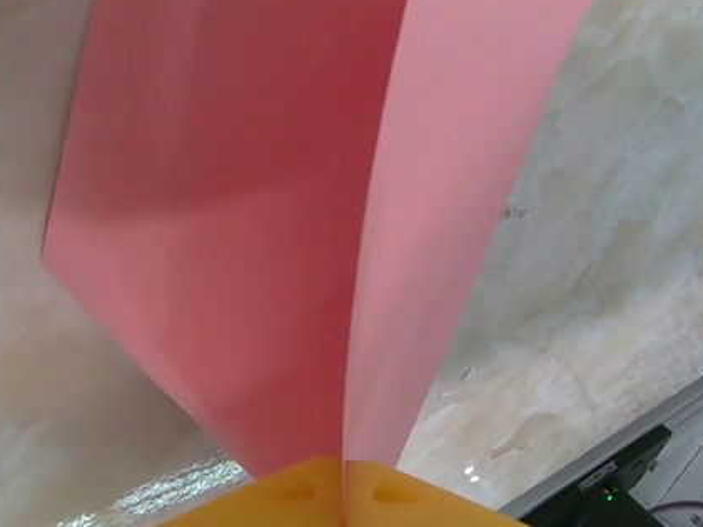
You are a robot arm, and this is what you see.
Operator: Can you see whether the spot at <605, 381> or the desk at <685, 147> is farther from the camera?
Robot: spot at <605, 381>
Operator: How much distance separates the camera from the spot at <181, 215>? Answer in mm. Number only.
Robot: 99
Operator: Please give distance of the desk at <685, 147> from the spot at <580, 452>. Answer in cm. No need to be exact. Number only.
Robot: 24
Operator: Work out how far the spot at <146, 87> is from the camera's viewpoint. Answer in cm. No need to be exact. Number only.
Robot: 9
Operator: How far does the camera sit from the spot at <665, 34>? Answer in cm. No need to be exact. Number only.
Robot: 18
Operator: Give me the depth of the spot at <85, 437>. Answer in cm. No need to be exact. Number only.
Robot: 14
